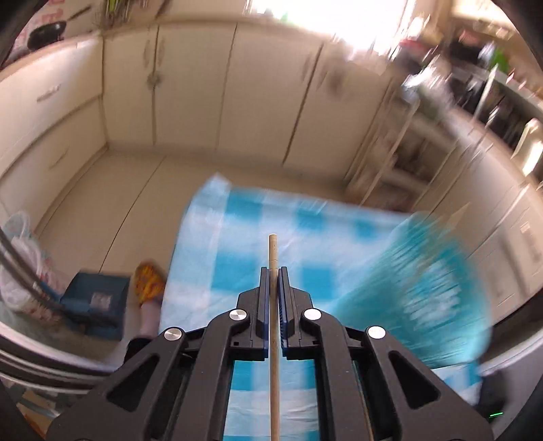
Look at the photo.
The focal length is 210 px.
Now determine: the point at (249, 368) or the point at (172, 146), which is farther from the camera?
the point at (172, 146)
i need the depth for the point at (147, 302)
46.8 centimetres
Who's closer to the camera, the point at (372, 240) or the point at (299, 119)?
the point at (372, 240)
